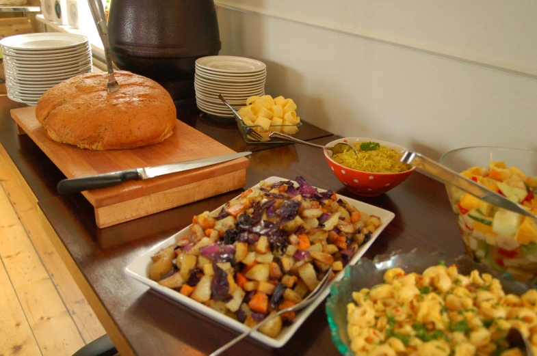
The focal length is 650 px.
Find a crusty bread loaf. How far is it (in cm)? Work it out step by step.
Location: (107, 112)
Endpoints: (35, 111), (175, 112)
Size in the image = sqrt((175 - 35)^2 + (112 - 111)^2) = 140 px
True size: about 25.5 cm
Distance from the camera = focal length * true size / size in the image = 650 * 25.5 / 140 = 118.4 cm
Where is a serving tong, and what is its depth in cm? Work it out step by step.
Location: (461, 182)
Endpoints: (402, 154), (536, 217)
Size in the image = sqrt((536 - 402)^2 + (217 - 154)^2) = 148 px
True size: about 18.6 cm
Distance from the camera = focal length * true size / size in the image = 650 * 18.6 / 148 = 81.7 cm
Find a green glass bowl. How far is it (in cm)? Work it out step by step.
Location: (375, 275)
Endpoints: (328, 302), (533, 285)
Size in the image = sqrt((533 - 328)^2 + (302 - 285)^2) = 206 px
True size: about 25.5 cm
Distance from the camera = focal length * true size / size in the image = 650 * 25.5 / 206 = 80.5 cm
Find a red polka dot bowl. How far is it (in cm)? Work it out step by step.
Location: (366, 178)
Endpoints: (326, 160), (403, 181)
Size in the image = sqrt((403 - 326)^2 + (181 - 160)^2) = 80 px
True size: about 13.7 cm
Distance from the camera = focal length * true size / size in the image = 650 * 13.7 / 80 = 111.3 cm
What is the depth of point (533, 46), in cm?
104.3
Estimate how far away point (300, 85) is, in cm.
155.8
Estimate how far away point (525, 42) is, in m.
1.051
